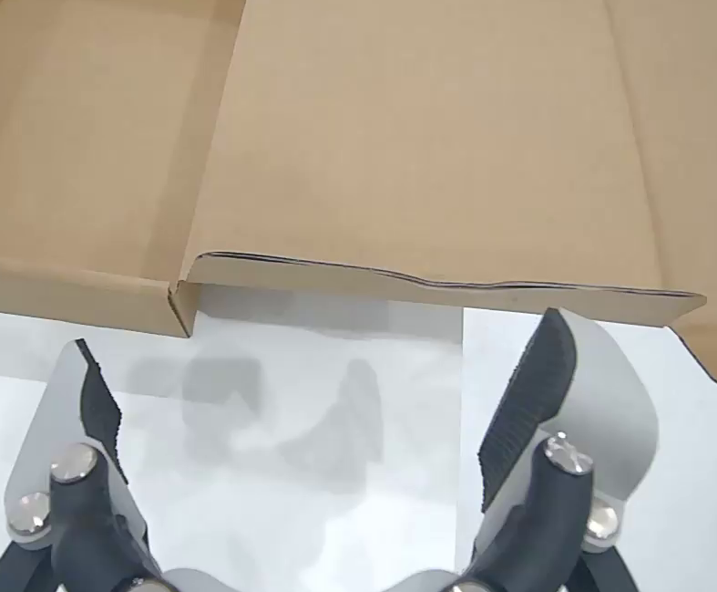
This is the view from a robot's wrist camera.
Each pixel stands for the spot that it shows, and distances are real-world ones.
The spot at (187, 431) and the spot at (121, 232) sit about 12cm from each other.
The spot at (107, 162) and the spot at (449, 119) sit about 20cm from each other.
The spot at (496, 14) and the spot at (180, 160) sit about 20cm from each other.
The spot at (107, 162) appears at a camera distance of 26cm.
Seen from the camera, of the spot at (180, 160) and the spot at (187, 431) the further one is the spot at (180, 160).
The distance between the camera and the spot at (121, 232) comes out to 24cm.
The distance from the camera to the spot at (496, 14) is 24cm.
